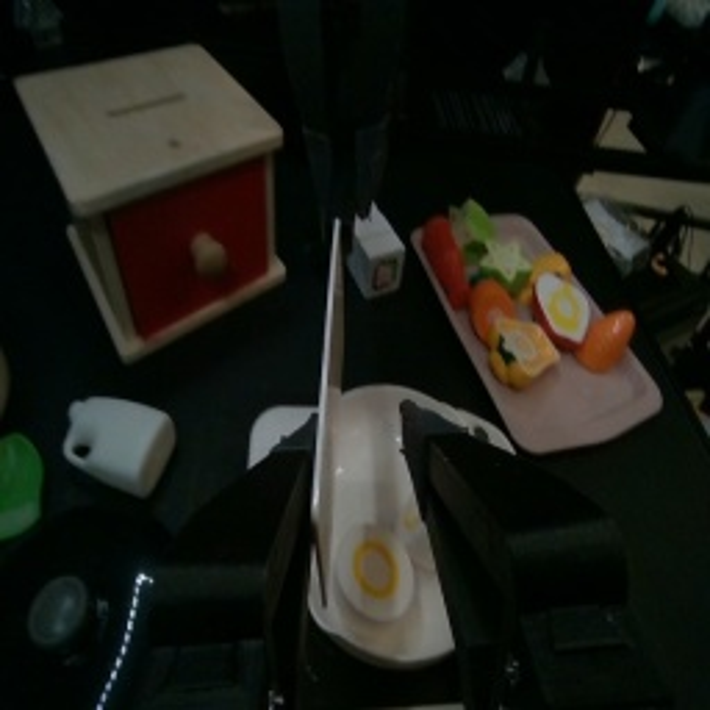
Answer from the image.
Say the depth of the point at (106,625). I need it in centimetres. Leave out the unit.
=> 25.7
Need the camera-distance difference: the point at (434,206) minus the point at (81,395). I need it in centimetres. Leave out the unit.
=> 19.2
Report the depth value at the small white bottle located at (112,445). I need it in centimetres. Leave out the unit.
=> 30.0
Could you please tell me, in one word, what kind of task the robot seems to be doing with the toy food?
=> Sorting
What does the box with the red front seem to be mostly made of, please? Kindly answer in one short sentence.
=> It seems to be made mostly of light-coloured wood.
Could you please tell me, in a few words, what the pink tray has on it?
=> Toy fruit and vegetable pieces
